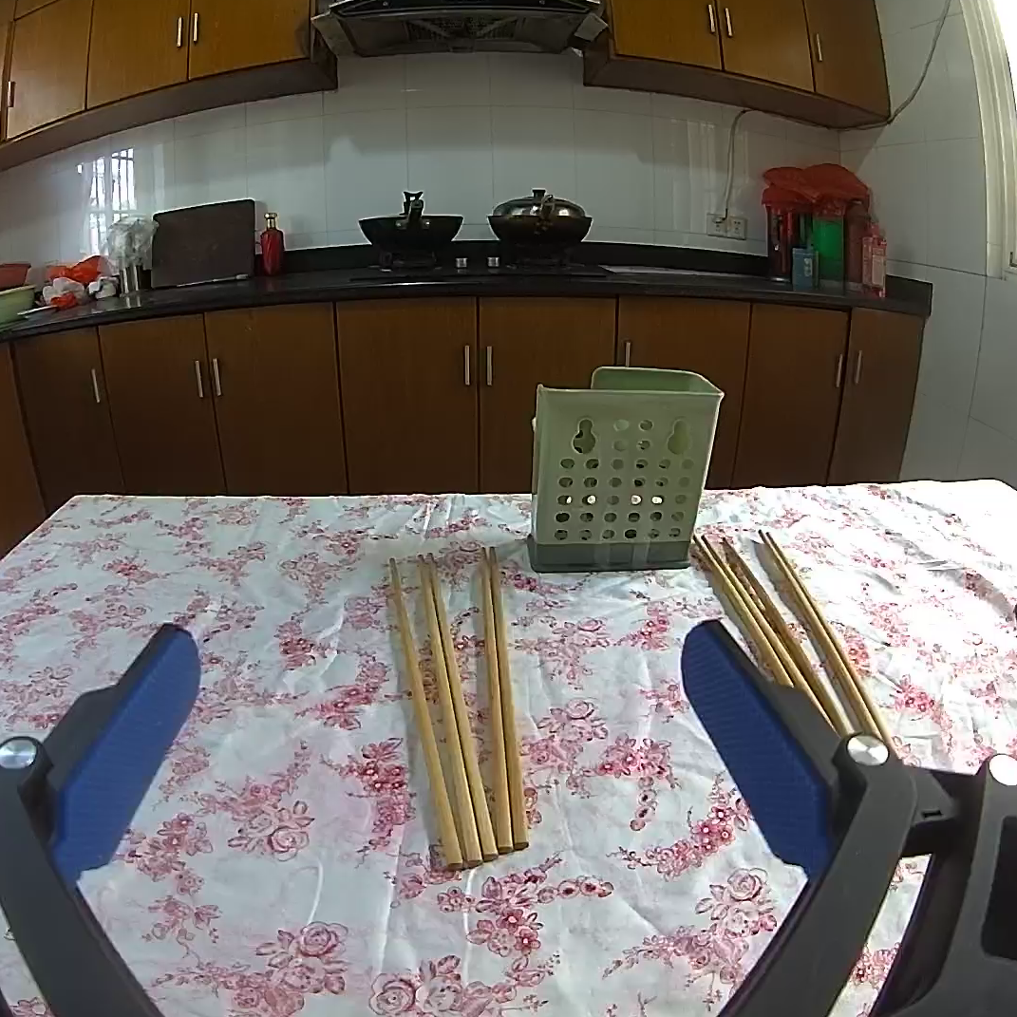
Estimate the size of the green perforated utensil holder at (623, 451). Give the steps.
Actual size ≈ 15.6 cm
Opposite edges: (622, 568), (630, 367)
Size in the image = sqrt((630 - 622)^2 + (568 - 367)^2) = 201 px
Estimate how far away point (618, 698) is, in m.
0.307
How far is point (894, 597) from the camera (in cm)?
35.9
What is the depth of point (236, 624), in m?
0.378
